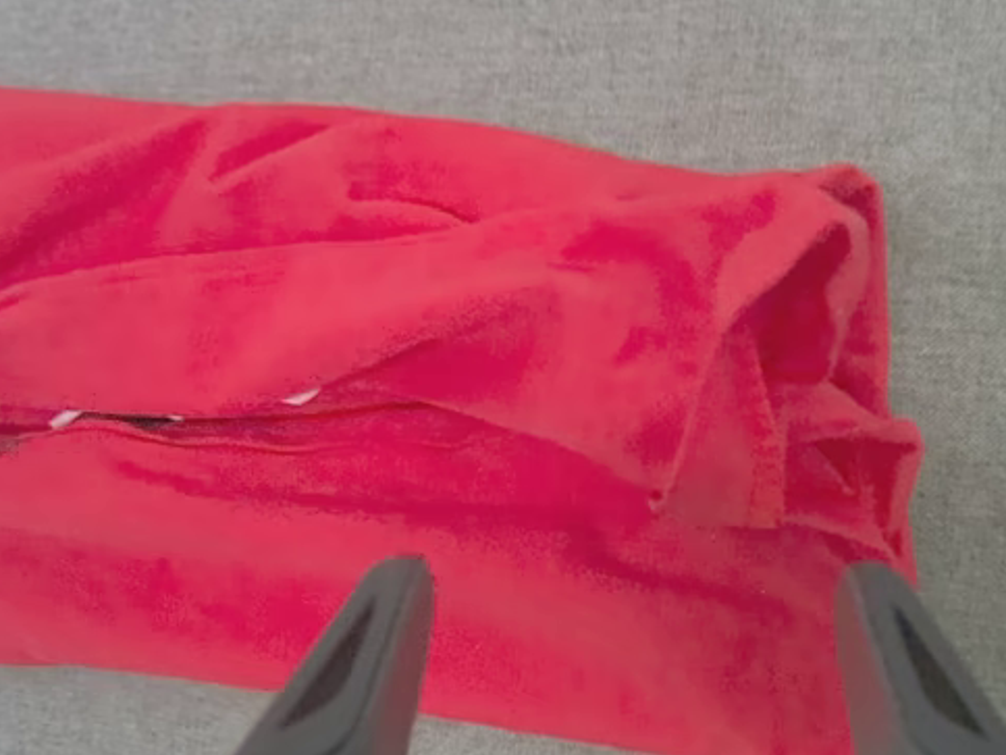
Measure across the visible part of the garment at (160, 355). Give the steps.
Real span ≈ 12.8 cm
Edge pixels: (125, 671), (189, 107)
Span in pixels = √((189 - 125)² + (671 - 107)²) = 568 px
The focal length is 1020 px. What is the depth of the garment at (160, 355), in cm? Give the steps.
Distance from the camera = focal length × real span / span in pixels = 1020 × 12.8 / 568 = 23.0 cm
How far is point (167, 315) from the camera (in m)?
0.220
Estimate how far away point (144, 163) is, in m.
0.229
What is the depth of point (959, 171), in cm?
20.1
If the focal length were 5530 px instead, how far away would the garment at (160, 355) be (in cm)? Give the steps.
Distance from the camera = focal length × real span / span in pixels = 5530 × 12.8 / 568 = 124.6 cm
